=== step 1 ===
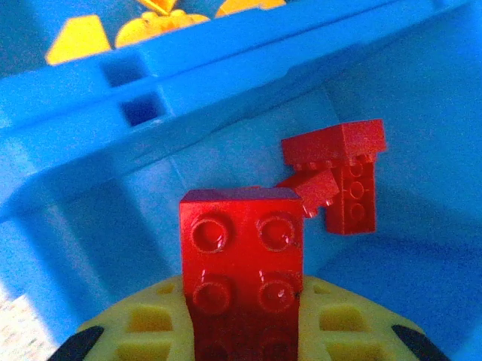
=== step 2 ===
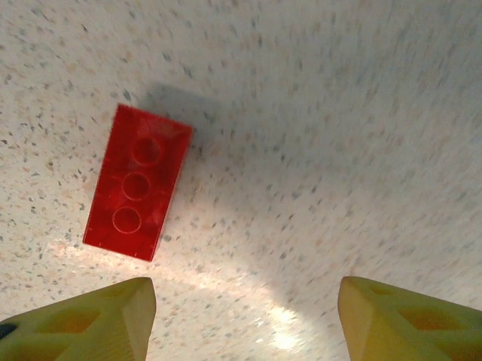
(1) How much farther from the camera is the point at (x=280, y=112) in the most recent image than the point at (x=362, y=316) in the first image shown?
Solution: 0.082 m
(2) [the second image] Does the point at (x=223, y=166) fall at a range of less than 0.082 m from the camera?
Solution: nope
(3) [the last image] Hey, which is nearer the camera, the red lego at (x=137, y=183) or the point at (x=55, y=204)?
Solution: the red lego at (x=137, y=183)
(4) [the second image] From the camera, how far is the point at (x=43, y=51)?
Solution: 0.135 m
